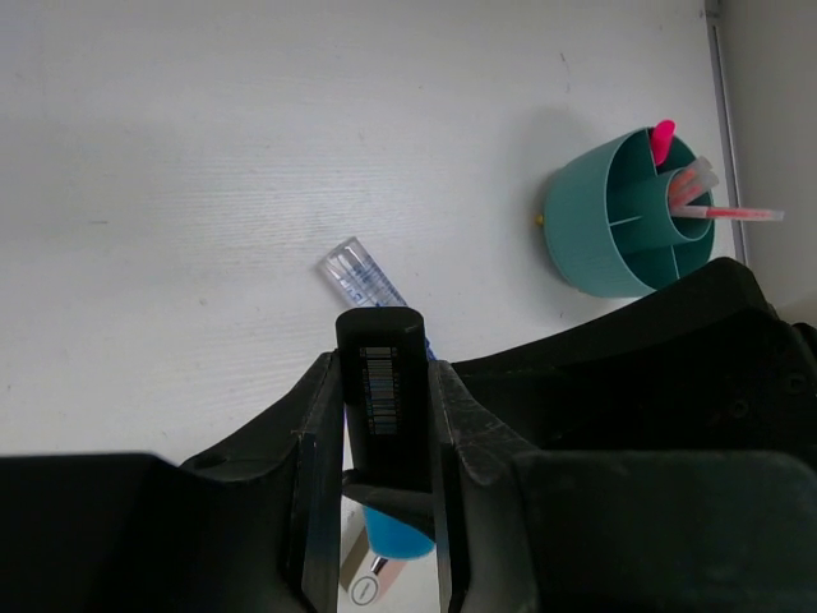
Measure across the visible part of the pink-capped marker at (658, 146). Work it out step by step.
Actual span ≈ 3.7 cm
Edge pixels: (655, 163), (665, 120)
Span in pixels = √((665 - 655)² + (163 - 120)²) = 44 px
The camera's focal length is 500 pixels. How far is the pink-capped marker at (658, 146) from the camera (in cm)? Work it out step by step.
Distance = focal length · actual span / span in pixels = 500 · 3.7 / 44 = 42.0 cm
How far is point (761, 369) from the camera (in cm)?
13.1
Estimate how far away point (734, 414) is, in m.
0.13
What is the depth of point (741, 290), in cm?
13.0
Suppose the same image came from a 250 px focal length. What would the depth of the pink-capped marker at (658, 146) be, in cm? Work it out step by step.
Distance = focal length · actual span / span in pixels = 250 · 3.7 / 44 = 21.0 cm
